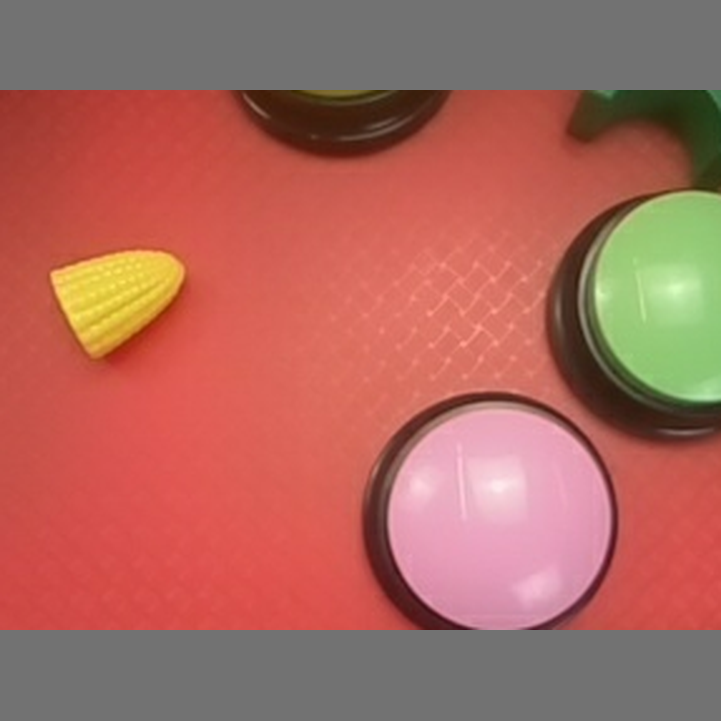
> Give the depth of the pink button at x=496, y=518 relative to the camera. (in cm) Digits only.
25.8
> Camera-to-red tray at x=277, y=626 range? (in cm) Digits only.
28.7
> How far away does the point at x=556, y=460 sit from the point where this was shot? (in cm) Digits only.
26.2
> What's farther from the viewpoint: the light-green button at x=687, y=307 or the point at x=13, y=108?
point at x=13, y=108
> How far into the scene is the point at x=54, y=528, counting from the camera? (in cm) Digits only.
29.9
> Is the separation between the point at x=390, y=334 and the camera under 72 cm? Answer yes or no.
Yes.
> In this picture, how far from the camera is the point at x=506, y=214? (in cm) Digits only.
31.8
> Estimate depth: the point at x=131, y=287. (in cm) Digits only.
30.5
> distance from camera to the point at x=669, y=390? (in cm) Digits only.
27.0
